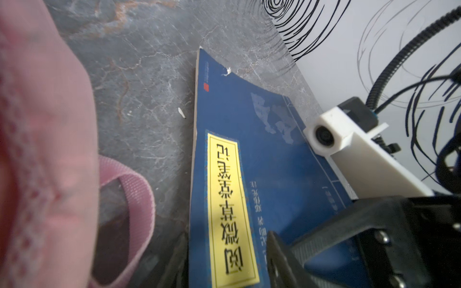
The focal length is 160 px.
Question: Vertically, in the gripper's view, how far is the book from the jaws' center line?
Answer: Up: 0.2 centimetres

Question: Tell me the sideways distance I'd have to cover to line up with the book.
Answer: Right: 3.1 centimetres

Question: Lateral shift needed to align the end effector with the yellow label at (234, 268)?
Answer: Right: 0.4 centimetres

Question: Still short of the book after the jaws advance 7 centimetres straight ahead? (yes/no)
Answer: No

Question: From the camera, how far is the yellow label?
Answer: 9.1 centimetres

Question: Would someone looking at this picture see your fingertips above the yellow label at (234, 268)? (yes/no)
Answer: Yes

